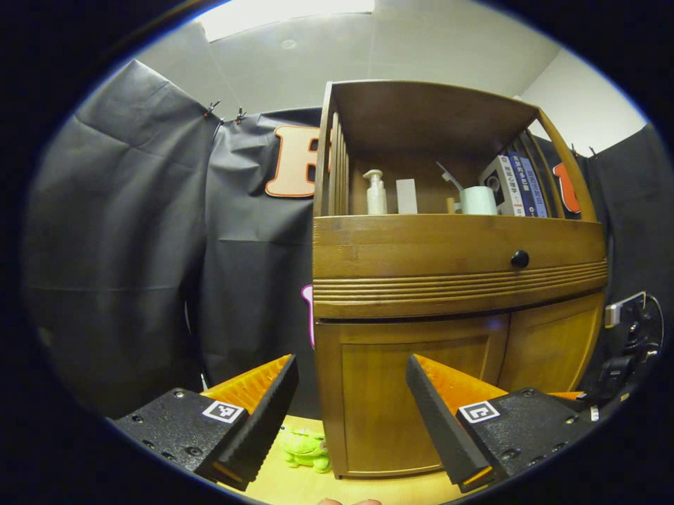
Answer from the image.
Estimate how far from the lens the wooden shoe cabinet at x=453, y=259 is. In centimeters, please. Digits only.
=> 25.3
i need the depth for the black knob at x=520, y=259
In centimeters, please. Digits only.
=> 22.2
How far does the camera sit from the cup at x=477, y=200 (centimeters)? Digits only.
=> 39.3
